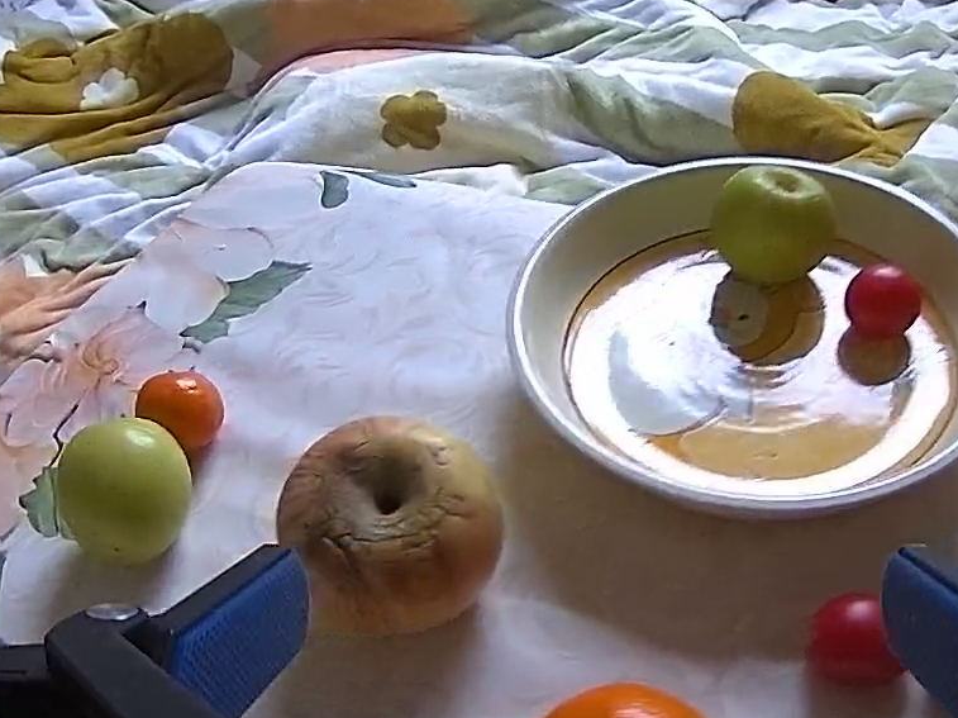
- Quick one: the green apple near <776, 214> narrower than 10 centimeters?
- yes
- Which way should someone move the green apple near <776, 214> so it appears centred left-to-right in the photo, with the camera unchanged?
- left
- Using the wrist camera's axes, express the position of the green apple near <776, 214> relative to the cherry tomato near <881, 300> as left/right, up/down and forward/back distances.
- left 4.0 centimeters, then up 3.5 centimeters, then forward 1.2 centimeters
